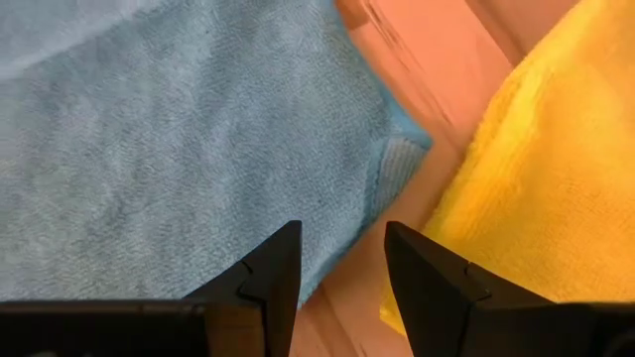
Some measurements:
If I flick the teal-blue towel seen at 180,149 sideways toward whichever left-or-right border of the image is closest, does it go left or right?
Left
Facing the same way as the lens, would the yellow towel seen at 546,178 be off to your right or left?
Right
